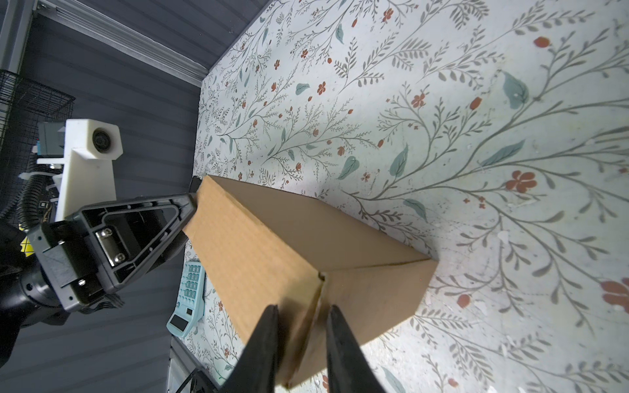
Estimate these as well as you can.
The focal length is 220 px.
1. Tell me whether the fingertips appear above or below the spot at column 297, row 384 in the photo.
above
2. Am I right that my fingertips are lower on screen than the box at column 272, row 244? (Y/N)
Y
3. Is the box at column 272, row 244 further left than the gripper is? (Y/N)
Y
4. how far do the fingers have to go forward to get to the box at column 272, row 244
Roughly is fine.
~1 in
